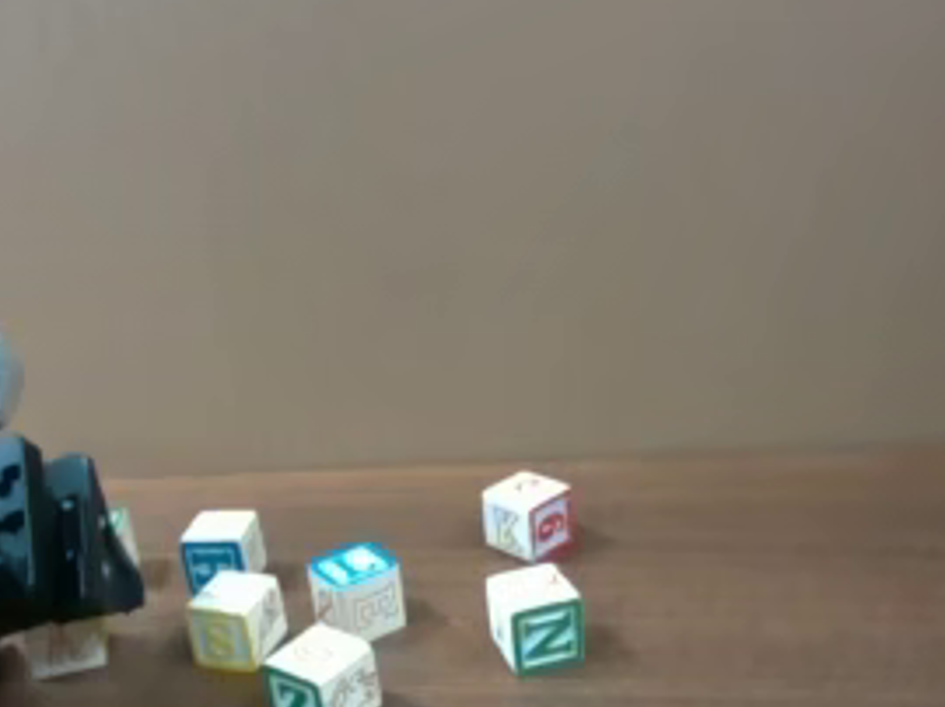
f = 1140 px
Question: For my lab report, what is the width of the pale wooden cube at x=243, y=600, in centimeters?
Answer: Somewhere near 3.9 cm.

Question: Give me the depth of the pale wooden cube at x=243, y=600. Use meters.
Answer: About 0.467 m from the camera.

